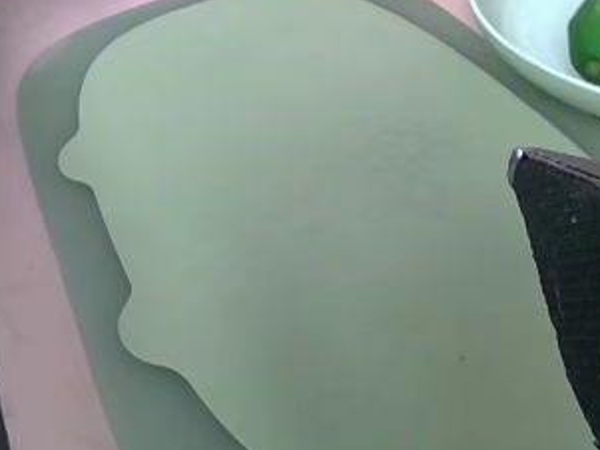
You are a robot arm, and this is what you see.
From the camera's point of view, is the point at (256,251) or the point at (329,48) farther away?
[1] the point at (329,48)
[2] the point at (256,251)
1
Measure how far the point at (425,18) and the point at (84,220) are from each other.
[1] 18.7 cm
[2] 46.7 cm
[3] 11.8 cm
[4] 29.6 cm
1
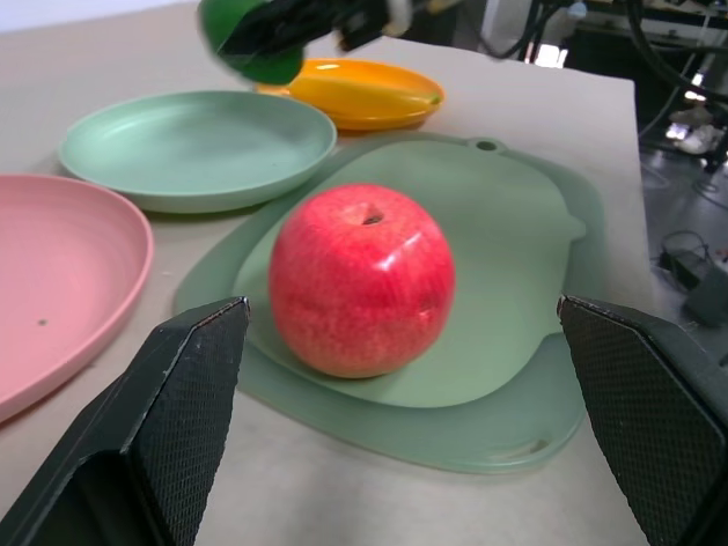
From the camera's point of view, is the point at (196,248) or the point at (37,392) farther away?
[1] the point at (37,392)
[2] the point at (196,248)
2
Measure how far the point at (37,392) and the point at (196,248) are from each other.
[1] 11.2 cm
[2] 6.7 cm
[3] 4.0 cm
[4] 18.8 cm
1
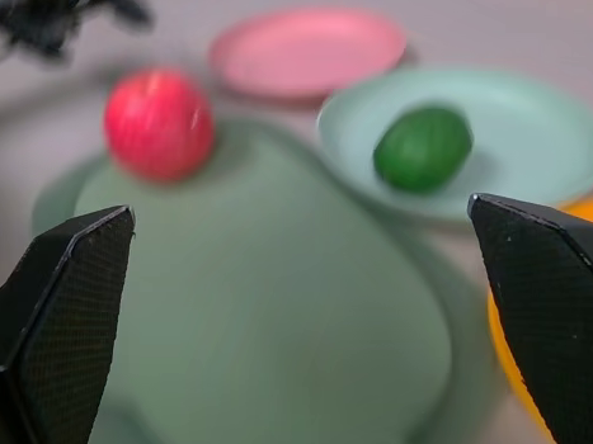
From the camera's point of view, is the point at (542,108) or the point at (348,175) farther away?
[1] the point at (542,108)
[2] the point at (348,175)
1
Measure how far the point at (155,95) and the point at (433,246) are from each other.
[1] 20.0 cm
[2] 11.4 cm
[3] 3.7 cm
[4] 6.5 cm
1
